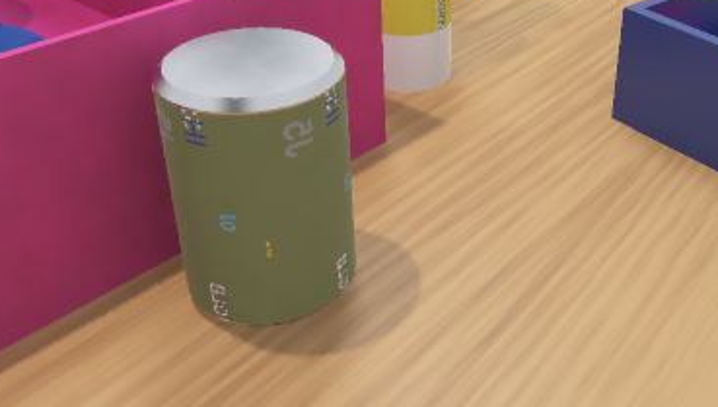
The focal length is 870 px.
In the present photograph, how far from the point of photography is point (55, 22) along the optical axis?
0.68m

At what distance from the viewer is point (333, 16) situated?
1.475ft

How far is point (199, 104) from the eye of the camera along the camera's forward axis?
335mm

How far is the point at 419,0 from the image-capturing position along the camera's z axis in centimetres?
53.6

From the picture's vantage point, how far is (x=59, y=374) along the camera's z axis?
38.0 centimetres

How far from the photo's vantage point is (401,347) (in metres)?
0.38

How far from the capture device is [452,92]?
1.864 feet
